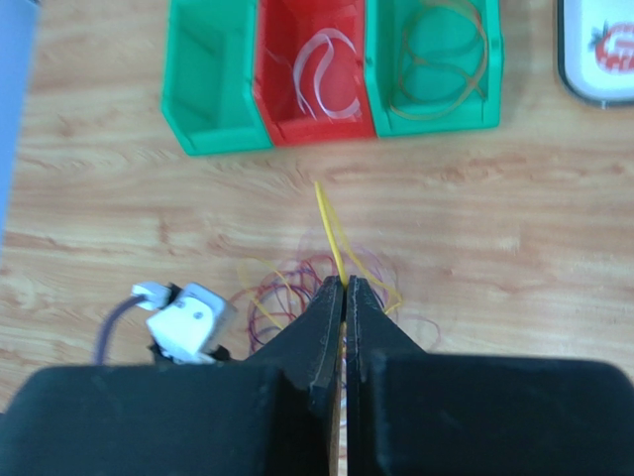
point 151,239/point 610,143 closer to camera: Point 610,143
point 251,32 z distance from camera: 452 mm
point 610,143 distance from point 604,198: 53 mm
